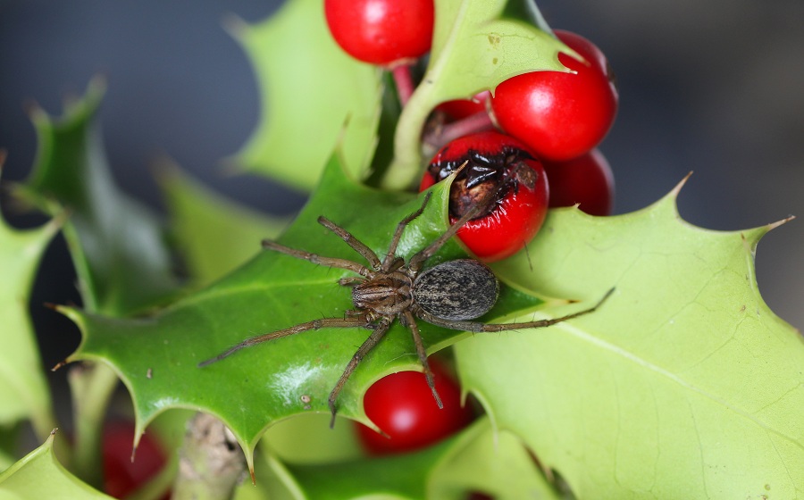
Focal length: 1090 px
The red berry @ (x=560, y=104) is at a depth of 3 in.
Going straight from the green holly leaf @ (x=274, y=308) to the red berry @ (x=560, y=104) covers 1 in.
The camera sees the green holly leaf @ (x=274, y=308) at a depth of 3 in.
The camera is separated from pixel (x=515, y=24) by 3 in.
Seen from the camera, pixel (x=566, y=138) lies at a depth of 3 in.
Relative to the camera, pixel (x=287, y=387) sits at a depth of 3 in.
